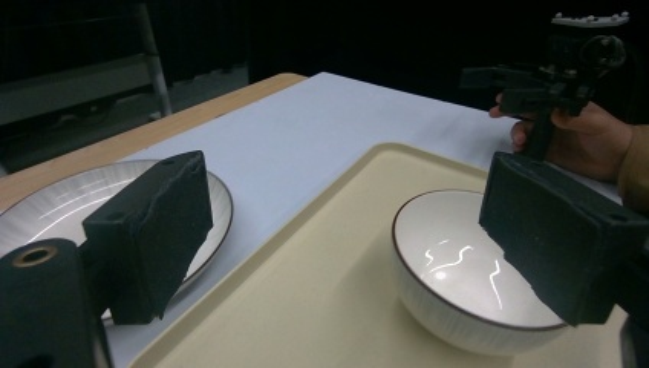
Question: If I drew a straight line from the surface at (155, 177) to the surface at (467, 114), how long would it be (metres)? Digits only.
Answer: 0.562

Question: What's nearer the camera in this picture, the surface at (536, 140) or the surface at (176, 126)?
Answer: surface at (536, 140)

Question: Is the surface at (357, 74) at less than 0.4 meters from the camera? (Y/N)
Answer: N.

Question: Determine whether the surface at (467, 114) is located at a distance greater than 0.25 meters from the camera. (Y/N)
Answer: Y.

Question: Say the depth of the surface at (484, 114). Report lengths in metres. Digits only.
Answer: 0.548

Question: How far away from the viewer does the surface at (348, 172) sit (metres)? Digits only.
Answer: 0.364

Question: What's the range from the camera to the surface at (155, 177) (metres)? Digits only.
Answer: 0.066

